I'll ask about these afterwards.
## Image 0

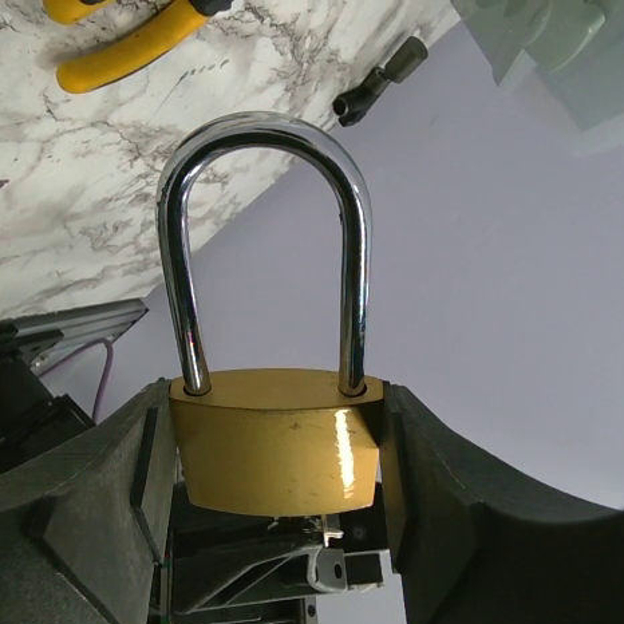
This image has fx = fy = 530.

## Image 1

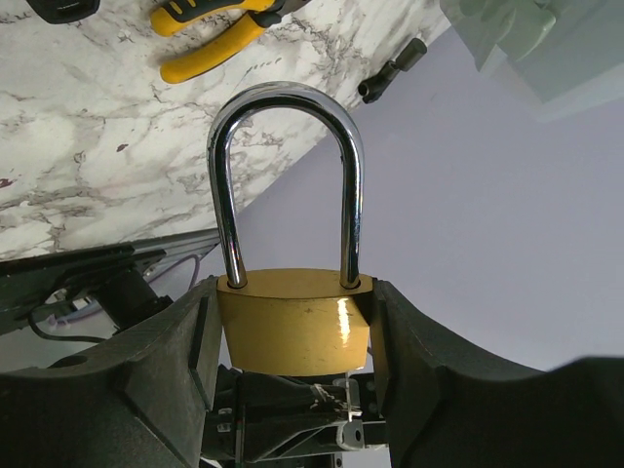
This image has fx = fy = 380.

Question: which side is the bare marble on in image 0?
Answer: left

